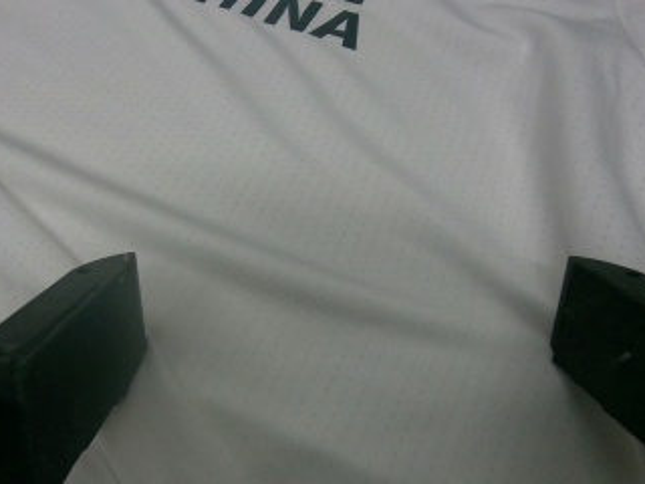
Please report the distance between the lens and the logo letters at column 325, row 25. About 163 millimetres.
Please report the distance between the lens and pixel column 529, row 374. About 97 millimetres.
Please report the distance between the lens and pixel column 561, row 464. About 90 millimetres.
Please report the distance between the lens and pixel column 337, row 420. About 113 millimetres.
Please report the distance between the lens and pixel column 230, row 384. About 110 millimetres.
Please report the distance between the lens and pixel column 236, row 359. About 118 millimetres.
